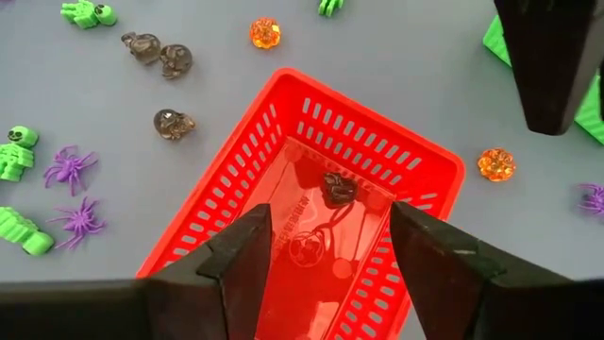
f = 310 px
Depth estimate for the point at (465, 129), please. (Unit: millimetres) About 227 millimetres
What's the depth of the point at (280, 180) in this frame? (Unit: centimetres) About 20.4 centimetres
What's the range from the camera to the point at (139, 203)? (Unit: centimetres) About 19.7 centimetres
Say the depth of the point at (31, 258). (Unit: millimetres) About 184 millimetres
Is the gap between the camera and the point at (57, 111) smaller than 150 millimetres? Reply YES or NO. NO
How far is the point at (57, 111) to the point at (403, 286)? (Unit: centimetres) About 24.6 centimetres
